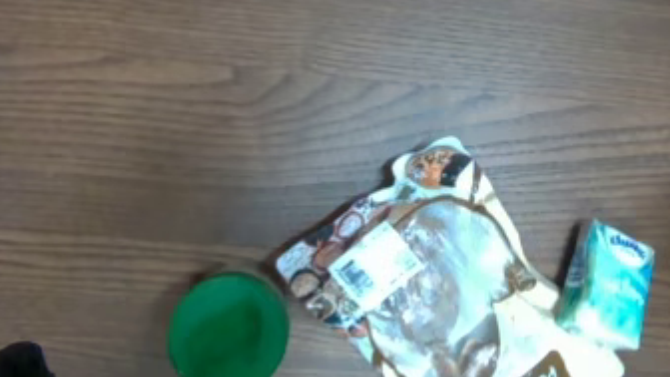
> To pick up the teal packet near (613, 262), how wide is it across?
0.054 m
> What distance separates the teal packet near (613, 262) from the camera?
0.435 m
